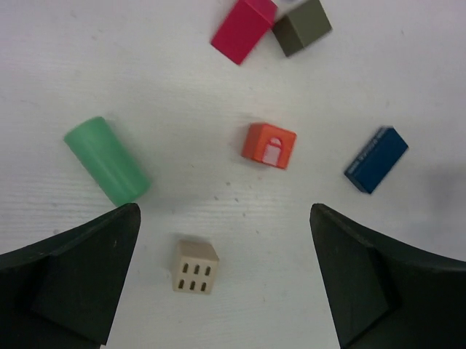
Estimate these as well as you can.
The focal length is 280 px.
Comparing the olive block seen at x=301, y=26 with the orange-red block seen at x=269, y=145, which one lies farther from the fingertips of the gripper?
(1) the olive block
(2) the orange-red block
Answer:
1
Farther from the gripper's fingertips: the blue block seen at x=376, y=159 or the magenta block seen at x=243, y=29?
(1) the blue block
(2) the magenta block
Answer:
1
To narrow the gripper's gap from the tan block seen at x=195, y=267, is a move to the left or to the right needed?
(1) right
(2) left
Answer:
2
